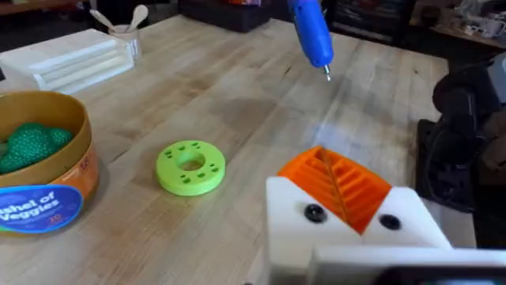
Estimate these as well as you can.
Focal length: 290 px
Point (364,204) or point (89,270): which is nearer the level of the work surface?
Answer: point (89,270)
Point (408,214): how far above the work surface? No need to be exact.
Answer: 20 cm
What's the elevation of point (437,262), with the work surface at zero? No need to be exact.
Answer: 22 cm
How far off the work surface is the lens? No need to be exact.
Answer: 28 cm
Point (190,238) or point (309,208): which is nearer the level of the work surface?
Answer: point (190,238)
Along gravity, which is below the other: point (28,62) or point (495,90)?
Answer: point (28,62)
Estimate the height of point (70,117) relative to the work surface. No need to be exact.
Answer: 7 cm
